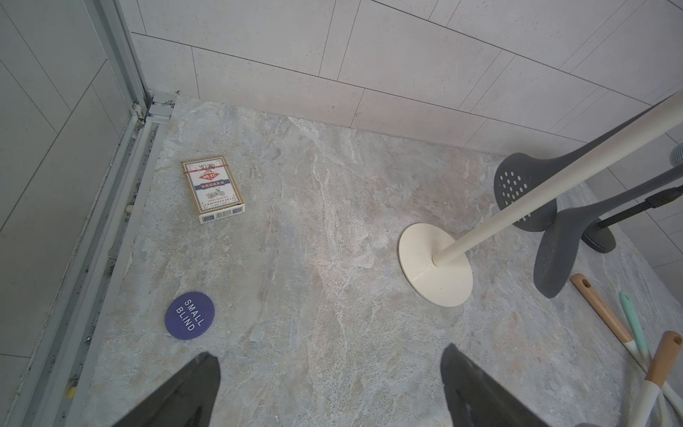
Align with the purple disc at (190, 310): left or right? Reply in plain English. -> Aligning the TCP with the purple disc at (190, 310) requires a shift to the left.
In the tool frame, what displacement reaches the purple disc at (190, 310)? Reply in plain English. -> In the end effector's own frame, reaching the purple disc at (190, 310) takes a move of 15.5 cm left, 11.0 cm down and 13.2 cm forward.
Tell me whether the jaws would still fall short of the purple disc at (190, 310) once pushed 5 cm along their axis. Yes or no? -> Yes
